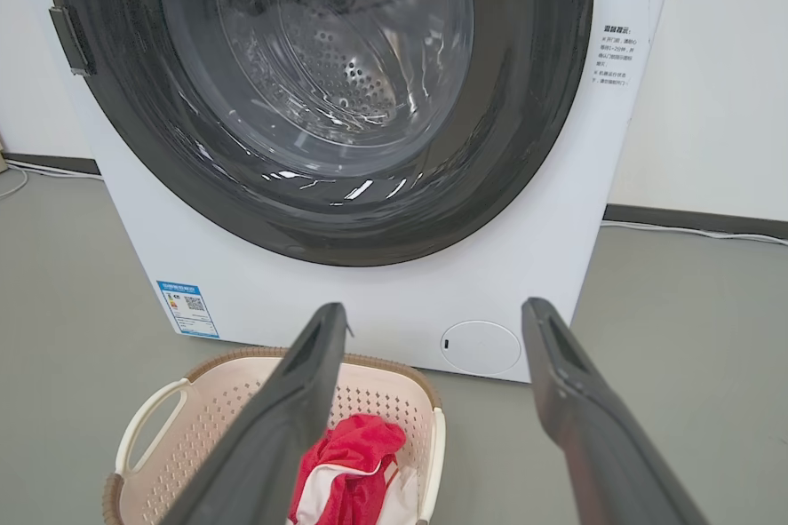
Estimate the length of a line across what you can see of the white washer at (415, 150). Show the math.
Physical span ≈ 58.5 cm
Endpoints: (92, 150), (619, 150)
Span in the image = 619 - 92 = 527 px
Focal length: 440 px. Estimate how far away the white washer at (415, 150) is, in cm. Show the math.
Distance = focal length × physical span / span in the image = 440 × 58.5 / 527 = 48.8 cm
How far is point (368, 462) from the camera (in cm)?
46.0
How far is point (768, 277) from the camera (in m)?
0.792
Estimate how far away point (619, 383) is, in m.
0.632
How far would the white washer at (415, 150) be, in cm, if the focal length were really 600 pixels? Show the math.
Distance = focal length × physical span / span in the image = 600 × 58.5 / 527 = 66.6 cm
